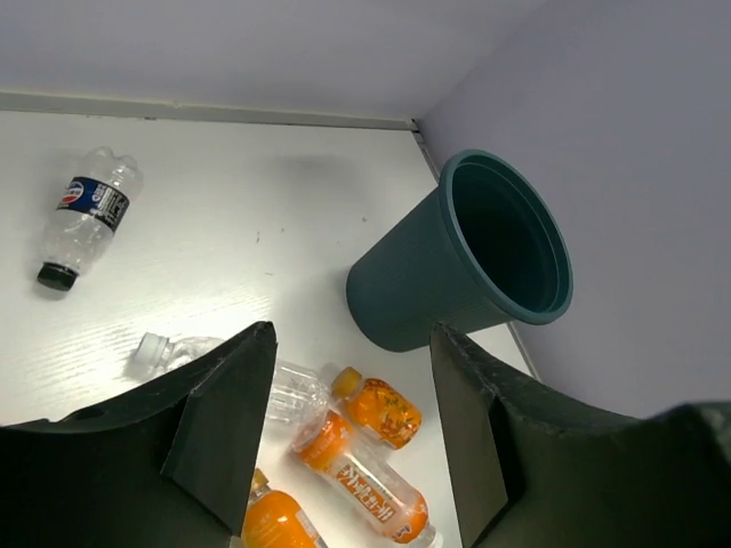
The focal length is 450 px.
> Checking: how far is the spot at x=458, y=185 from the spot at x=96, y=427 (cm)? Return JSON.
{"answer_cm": 58}
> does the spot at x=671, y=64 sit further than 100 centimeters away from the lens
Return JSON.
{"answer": false}
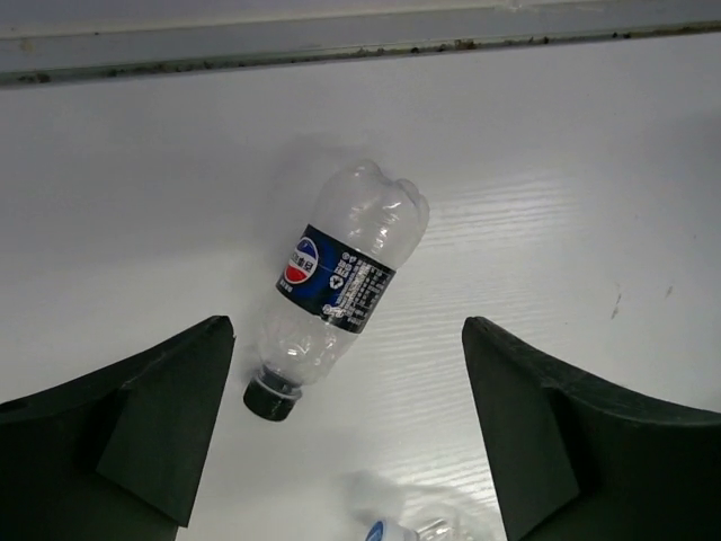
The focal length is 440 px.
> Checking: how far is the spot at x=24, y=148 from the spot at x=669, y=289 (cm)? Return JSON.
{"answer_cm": 44}
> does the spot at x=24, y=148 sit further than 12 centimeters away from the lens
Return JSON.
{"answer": true}
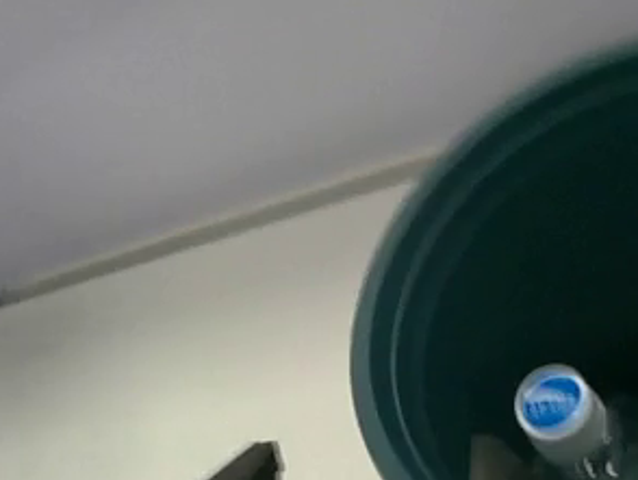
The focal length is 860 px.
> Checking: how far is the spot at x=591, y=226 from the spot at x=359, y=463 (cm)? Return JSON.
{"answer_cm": 29}
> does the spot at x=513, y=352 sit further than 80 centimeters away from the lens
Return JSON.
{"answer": false}
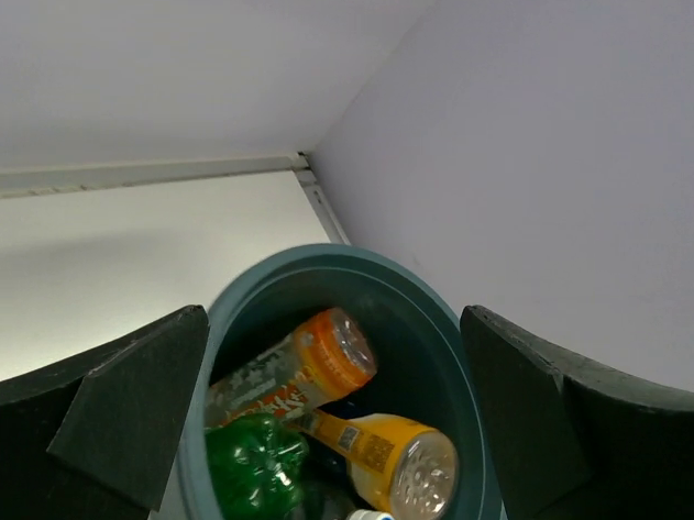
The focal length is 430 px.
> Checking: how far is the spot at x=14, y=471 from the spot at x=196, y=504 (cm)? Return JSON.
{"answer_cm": 13}
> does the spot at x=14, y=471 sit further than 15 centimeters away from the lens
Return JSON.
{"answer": false}
